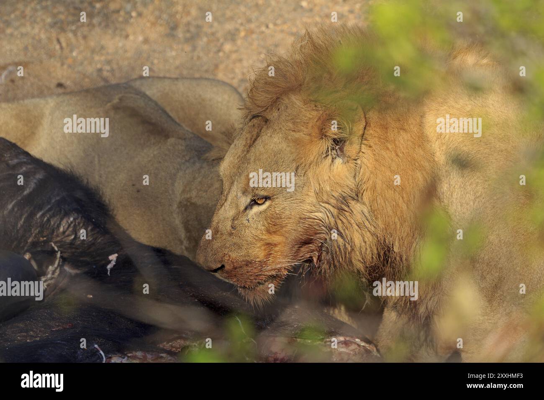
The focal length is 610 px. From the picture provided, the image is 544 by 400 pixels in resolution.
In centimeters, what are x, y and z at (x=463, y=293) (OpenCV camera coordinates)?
(107, 52, 342)

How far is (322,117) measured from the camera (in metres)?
3.27

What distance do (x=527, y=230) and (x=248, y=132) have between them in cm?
163

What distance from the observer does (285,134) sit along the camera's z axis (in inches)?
134

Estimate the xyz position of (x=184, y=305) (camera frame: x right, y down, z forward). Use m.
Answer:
(-0.59, 0.71, 4.10)

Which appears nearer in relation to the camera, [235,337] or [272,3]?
[235,337]

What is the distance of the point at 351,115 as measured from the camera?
10.6ft

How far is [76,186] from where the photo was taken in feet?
17.7

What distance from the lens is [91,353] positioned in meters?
3.34

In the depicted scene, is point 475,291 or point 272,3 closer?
point 475,291

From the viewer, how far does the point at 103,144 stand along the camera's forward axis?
6.00 m

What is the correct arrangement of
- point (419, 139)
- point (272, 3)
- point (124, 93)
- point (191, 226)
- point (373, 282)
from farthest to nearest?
point (272, 3), point (124, 93), point (191, 226), point (373, 282), point (419, 139)

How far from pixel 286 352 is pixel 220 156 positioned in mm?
1503

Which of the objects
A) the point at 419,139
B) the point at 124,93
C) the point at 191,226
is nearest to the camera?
the point at 419,139

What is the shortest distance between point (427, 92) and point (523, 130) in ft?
1.78

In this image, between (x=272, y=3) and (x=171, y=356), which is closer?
(x=171, y=356)

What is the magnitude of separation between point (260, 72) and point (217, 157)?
0.91 metres

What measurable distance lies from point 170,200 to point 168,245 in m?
0.40

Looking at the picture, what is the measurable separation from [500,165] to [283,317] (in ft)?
6.01

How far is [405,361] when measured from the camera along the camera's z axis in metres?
4.22

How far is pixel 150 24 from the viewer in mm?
8102

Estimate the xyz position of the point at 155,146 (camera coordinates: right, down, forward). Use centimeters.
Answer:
(-114, -52, 595)

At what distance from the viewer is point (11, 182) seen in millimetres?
4875
